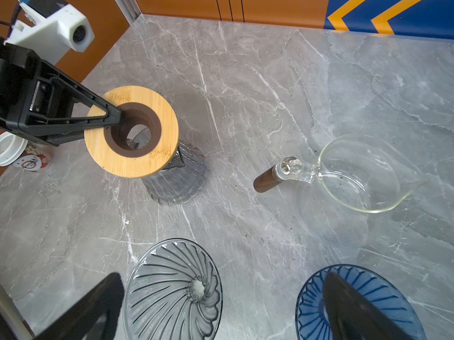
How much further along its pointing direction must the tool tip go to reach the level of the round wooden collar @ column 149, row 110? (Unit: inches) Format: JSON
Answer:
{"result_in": 6.9}
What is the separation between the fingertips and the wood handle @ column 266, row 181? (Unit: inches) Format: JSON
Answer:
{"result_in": 6.3}
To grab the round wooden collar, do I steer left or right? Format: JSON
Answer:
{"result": "left"}
